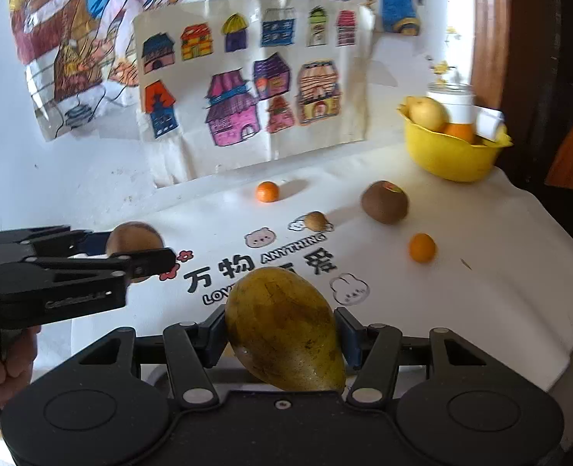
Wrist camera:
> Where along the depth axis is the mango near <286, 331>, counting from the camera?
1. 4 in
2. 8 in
1. 4 in
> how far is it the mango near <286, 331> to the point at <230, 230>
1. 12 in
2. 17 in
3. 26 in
1. 12 in
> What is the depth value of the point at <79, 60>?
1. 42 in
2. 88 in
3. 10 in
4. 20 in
3. 10 in
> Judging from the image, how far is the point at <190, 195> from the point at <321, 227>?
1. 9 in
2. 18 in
1. 9 in
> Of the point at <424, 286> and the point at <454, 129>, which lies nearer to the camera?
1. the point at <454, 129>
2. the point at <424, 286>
2. the point at <424, 286>
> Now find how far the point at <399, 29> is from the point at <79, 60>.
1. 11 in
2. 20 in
2. 20 in
